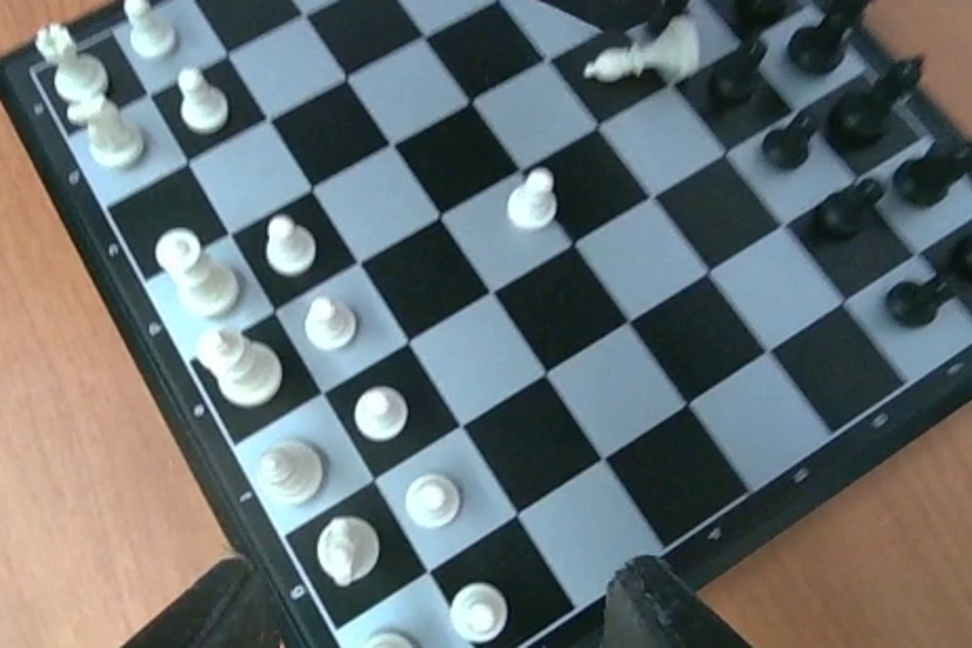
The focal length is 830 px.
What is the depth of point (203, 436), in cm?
25.6
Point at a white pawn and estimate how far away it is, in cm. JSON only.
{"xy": [203, 99], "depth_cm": 28.0}
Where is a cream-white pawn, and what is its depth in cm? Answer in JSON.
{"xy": [150, 32], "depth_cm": 28.9}
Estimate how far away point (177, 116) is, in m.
0.290
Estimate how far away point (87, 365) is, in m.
0.281
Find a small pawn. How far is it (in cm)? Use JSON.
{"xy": [291, 247], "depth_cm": 26.6}
